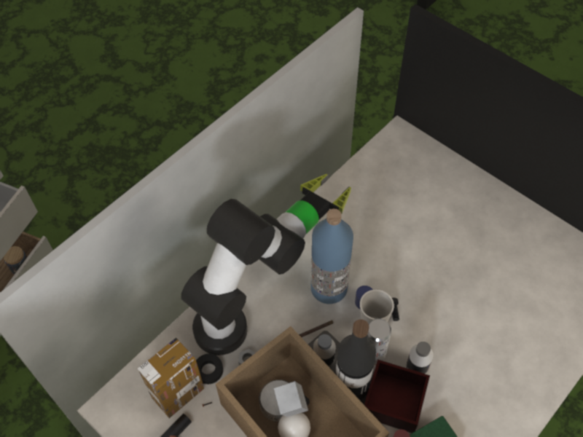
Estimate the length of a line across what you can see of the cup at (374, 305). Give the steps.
Real size: about 7.4 cm
Edges: (360, 307), (392, 304)
Size in the image = sqrt((392 - 360)^2 + (307 - 304)^2) = 32 px
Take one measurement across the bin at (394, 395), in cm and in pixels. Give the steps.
Real size: about 11.9 cm
Edges: (368, 388), (422, 404)
Size in the image = sqrt((422 - 368)^2 + (404 - 388)^2) = 56 px
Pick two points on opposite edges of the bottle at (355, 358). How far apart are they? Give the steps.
Real size: about 7.3 cm
Edges: (337, 355), (374, 362)
Size in the image = sqrt((374 - 337)^2 + (362 - 355)^2) = 38 px
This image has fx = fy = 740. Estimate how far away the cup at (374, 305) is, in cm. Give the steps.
Distance = focal length * real size / size in the image = 740 * 7.4 / 32 = 171.1 cm
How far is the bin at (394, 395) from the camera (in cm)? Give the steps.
Distance = focal length * real size / size in the image = 740 * 11.9 / 56 = 157.2 cm
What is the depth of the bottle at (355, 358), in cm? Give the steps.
Distance = focal length * real size / size in the image = 740 * 7.3 / 38 = 142.2 cm
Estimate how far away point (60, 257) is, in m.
1.513
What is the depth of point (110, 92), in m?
3.264
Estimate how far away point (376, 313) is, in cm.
170.3
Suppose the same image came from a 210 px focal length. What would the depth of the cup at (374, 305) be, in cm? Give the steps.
Distance = focal length * real size / size in the image = 210 * 7.4 / 32 = 48.6 cm
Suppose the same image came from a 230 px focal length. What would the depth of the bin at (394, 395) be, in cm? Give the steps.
Distance = focal length * real size / size in the image = 230 * 11.9 / 56 = 48.9 cm
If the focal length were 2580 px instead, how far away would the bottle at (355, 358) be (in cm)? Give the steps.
Distance = focal length * real size / size in the image = 2580 * 7.3 / 38 = 495.6 cm
